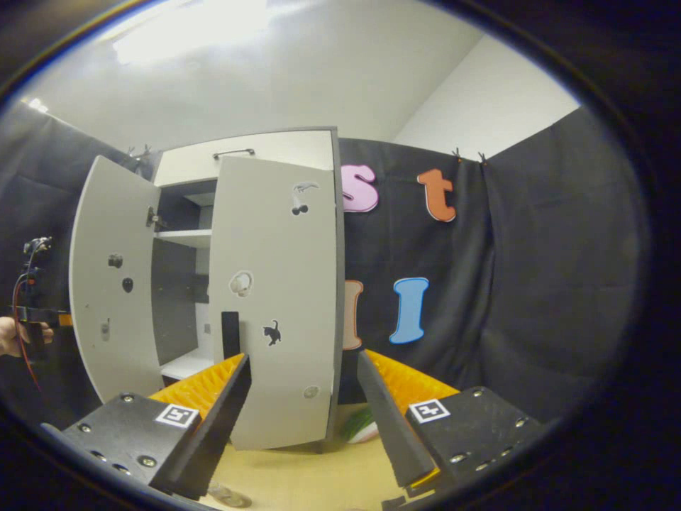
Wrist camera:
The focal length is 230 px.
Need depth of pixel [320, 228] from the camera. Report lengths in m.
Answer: about 0.482 metres
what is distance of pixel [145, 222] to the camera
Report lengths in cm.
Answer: about 40.1 centimetres
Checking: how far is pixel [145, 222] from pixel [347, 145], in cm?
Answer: about 88.8 centimetres
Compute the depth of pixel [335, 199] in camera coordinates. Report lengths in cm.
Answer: about 50.3 centimetres
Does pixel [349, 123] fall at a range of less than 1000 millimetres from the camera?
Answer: no
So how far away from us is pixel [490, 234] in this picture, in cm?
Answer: about 94.7 centimetres
